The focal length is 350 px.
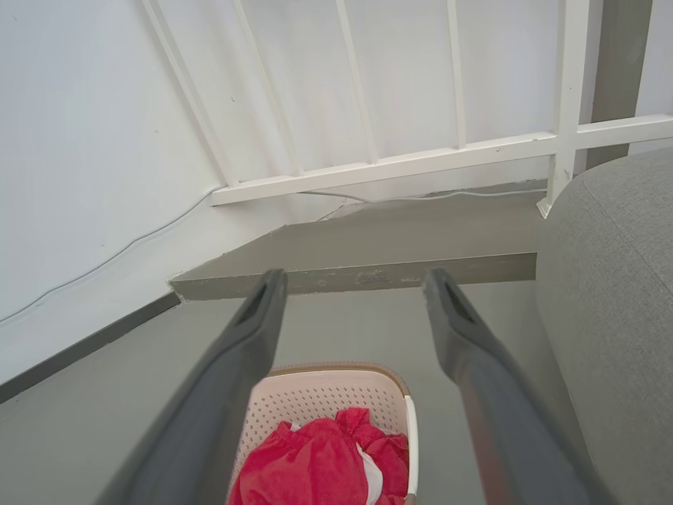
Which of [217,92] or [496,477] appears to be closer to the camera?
[496,477]

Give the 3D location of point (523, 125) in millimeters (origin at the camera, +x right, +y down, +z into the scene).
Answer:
(490, -331, 874)

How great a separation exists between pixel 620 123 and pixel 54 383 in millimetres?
1395

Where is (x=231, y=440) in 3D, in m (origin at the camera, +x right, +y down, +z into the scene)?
(-0.021, 0.038, 0.070)

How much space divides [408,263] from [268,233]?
0.480 m

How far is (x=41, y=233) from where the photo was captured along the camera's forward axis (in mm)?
768

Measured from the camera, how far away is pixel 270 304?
91 millimetres

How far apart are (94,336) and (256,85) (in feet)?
2.572

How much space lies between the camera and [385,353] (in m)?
0.656

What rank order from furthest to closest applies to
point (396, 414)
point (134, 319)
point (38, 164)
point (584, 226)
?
point (134, 319)
point (38, 164)
point (396, 414)
point (584, 226)

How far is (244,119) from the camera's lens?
0.900 meters

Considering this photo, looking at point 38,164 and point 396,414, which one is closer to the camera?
point 396,414

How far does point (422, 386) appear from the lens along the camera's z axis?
0.578 metres

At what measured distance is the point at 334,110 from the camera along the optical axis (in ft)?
3.166

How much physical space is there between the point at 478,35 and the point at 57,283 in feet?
3.833

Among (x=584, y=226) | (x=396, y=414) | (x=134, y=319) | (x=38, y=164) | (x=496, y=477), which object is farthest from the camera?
(x=134, y=319)

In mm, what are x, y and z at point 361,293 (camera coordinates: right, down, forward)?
(62, 97, 813)

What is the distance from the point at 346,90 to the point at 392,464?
0.866m

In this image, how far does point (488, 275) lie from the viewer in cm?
71.7

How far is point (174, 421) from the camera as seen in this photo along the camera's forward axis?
2.45 inches

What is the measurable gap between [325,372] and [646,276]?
383 mm

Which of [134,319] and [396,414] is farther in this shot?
[134,319]

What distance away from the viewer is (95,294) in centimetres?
87.8
